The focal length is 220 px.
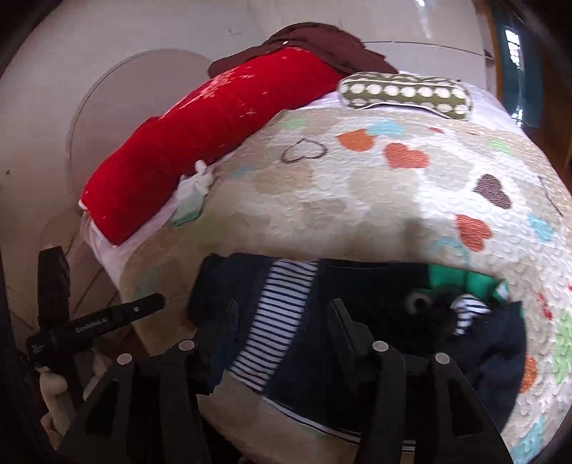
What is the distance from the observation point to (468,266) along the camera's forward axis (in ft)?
0.579

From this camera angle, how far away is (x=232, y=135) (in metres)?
0.535

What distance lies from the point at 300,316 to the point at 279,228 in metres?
0.148

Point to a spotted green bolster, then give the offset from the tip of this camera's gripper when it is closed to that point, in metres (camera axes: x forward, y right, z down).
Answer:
[404,93], offset (0.293, 0.333, -0.454)

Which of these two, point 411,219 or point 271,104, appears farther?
point 271,104

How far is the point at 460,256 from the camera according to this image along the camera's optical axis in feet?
0.616

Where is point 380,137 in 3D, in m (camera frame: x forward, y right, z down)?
(0.380, 0.203, -0.222)

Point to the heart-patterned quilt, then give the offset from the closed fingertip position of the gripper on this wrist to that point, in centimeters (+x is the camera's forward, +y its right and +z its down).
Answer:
(375, 199), offset (15.2, 12.9, -10.1)

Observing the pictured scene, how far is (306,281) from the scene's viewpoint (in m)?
0.201

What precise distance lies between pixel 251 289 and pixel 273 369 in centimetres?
7.8

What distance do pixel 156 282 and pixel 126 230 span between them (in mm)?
227

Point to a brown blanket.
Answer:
[321, 43]

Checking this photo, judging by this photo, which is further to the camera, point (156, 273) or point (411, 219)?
point (156, 273)

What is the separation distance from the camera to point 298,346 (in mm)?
175

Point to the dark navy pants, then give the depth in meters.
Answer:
(357, 314), 0.178 meters

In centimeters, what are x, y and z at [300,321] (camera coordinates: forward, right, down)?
(18.6, 1.6, 6.6)

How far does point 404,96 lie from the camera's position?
42.9 centimetres

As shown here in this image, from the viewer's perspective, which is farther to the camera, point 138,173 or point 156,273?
point 138,173

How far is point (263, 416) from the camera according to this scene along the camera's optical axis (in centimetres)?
16.1

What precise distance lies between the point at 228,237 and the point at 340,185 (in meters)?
0.191

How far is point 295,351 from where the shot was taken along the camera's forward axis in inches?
6.81
